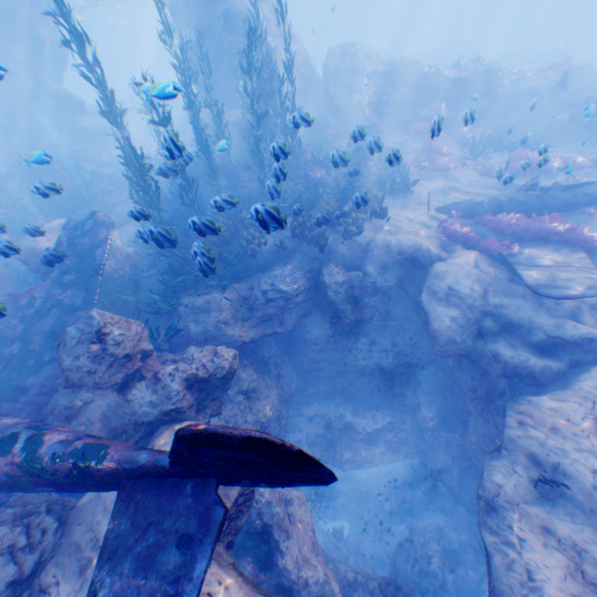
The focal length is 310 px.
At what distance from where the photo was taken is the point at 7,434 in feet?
16.1

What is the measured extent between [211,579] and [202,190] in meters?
17.0

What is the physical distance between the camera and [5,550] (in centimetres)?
453

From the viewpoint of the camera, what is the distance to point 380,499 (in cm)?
1561

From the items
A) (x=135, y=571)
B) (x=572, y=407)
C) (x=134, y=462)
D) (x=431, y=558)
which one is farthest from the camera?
(x=431, y=558)

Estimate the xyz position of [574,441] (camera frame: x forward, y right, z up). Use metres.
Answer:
(6.38, 5.67, -2.93)

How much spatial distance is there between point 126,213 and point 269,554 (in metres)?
15.6

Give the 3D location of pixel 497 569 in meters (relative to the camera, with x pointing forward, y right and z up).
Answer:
(5.49, 3.51, -4.77)

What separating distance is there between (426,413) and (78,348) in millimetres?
10699

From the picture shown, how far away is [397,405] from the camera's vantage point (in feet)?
42.0

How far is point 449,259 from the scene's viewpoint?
1047 cm

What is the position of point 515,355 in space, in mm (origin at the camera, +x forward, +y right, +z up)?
(8390, 5881, -1542)

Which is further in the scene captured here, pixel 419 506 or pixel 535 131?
pixel 535 131

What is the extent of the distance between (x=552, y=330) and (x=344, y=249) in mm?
6543

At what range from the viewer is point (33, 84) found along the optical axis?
22.3 metres

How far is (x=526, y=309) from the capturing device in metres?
8.79

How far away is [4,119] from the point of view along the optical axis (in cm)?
2252

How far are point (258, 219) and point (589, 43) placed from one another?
97.2 m

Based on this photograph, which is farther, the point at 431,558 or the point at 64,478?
the point at 431,558

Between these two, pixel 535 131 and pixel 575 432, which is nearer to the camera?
pixel 575 432

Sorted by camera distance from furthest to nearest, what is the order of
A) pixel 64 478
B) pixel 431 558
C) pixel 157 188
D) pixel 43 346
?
pixel 431 558, pixel 157 188, pixel 43 346, pixel 64 478

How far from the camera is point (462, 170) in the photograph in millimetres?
16689

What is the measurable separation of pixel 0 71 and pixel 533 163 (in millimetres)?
19717
